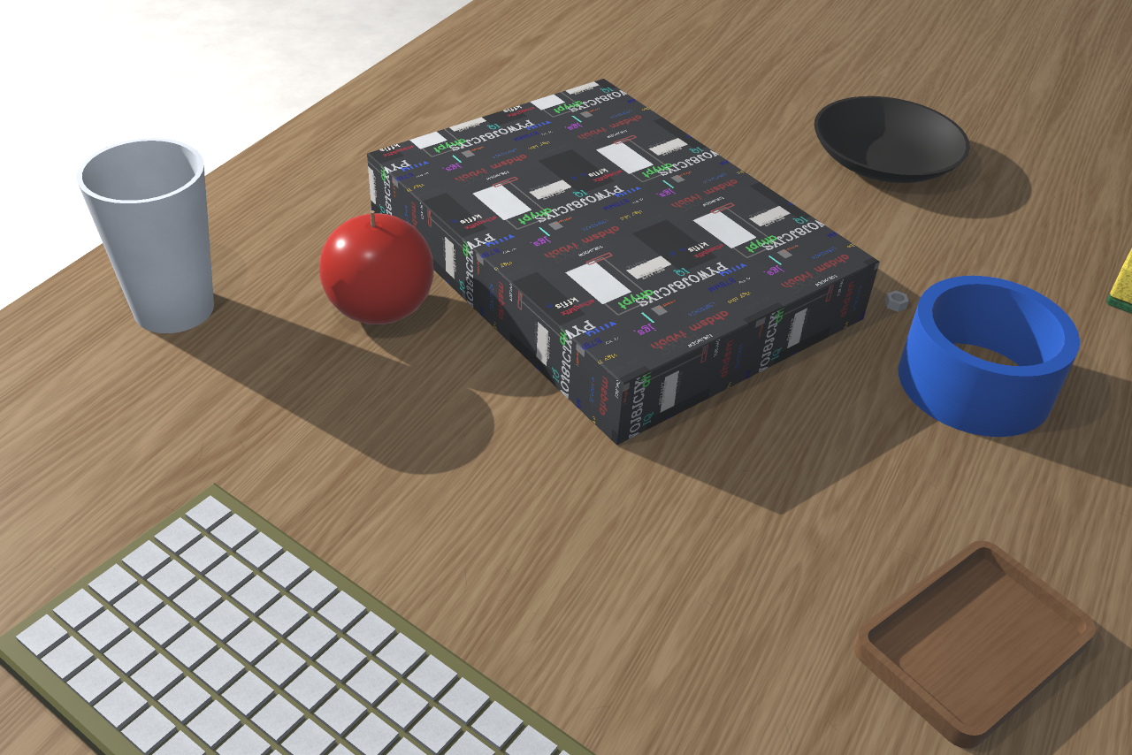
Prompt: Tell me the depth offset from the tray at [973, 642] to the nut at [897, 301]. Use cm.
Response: 19.4 cm

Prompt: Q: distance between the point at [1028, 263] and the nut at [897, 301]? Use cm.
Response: 12.2 cm

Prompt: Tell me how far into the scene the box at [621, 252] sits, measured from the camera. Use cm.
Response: 70.3 cm

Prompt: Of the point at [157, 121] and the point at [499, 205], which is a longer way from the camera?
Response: The point at [157, 121]

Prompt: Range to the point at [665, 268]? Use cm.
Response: 69.2 cm

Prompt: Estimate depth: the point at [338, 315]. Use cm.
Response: 72.0 cm

